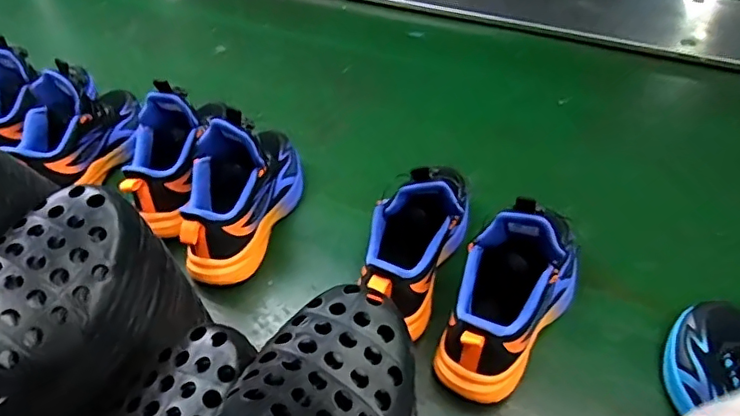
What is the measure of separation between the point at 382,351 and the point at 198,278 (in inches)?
14.36

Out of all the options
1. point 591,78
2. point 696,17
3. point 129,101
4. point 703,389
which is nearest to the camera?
point 703,389

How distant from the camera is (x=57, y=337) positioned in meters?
0.33

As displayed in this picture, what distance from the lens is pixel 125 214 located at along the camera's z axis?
38.2 centimetres

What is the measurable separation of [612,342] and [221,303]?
42.1cm

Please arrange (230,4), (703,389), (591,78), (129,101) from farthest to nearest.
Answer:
(230,4), (591,78), (129,101), (703,389)

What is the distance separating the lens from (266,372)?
0.29 meters

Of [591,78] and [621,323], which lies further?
[591,78]

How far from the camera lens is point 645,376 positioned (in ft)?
1.85

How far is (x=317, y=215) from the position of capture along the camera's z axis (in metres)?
0.73

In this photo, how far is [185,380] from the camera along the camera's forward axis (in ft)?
1.09

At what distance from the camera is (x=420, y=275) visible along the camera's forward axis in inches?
21.18

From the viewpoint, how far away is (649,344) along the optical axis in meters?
0.59

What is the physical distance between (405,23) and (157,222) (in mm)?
707

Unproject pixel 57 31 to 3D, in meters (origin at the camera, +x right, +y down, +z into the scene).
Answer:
(-1.100, -0.621, 1.947)

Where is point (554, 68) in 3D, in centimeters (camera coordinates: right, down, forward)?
(31.6, -23.9, 97.6)

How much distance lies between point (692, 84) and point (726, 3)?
17.74 inches

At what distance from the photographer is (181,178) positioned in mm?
677

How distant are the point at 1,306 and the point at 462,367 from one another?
364mm

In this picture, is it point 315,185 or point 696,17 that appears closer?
point 315,185

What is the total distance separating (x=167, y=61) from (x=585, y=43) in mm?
747

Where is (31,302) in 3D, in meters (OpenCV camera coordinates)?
(-0.202, 0.056, 0.328)

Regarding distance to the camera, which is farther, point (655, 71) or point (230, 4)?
point (230, 4)
